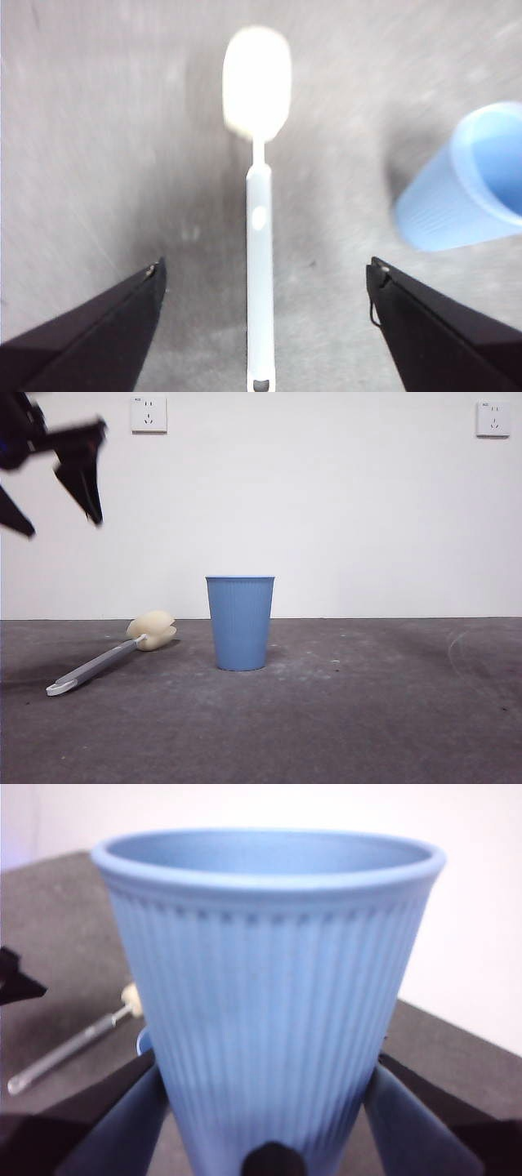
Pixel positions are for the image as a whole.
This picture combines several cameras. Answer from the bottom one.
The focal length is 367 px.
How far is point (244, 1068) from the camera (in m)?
0.08
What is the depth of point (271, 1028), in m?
0.07
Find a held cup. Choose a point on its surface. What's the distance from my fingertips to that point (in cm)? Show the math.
Where the fingertips would meet: at (266, 1049), depth ~ 13.4 cm
Held cup: at (269, 987), depth ~ 6.5 cm
Forward = object depth - fingertip depth = 6.5 - 13.4 = -6.9 cm
Right of the fingertips ~ 0.0 cm
Down from the fingertips ~ -2.4 cm
Straight-line distance = sqrt(forward**2 + right**2 + down**2) = sqrt((-6.9)**2 + 0.0**2 + (-2.4)**2) = 7.3 cm
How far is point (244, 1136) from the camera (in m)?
0.09
